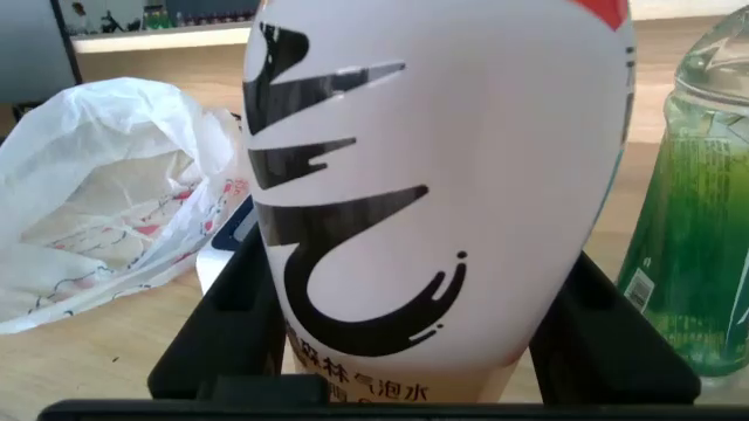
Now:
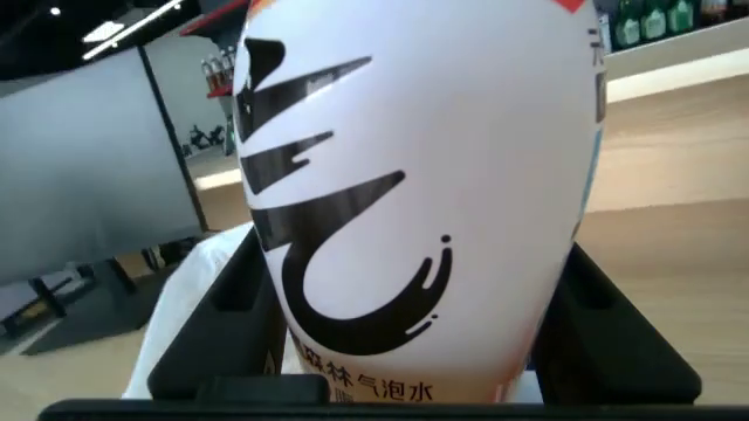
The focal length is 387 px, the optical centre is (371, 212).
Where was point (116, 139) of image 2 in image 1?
out of view
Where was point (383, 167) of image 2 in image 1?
moved
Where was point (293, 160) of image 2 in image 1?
moved
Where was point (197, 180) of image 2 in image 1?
[78, 44]
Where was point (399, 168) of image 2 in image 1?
moved
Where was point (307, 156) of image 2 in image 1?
moved
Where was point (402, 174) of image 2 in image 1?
moved
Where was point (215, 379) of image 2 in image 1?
on the gripper
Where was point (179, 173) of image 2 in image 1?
[58, 33]
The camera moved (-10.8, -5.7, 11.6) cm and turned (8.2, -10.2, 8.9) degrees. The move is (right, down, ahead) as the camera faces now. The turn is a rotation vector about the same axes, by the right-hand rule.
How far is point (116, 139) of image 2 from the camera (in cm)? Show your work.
Match in image 1: out of view, so can't triangulate
Estimated depth: about 61.1 cm
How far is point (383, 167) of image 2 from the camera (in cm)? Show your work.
Match in image 1: it moved, so can't triangulate
Estimated depth: about 6.0 cm
